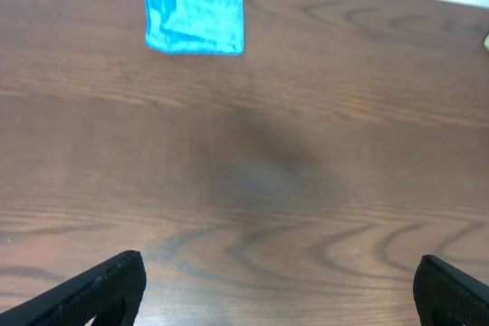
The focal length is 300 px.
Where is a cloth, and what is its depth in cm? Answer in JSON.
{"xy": [194, 26], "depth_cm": 47.7}
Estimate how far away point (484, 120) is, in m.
0.562
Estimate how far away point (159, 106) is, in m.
0.443
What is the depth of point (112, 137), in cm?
41.1
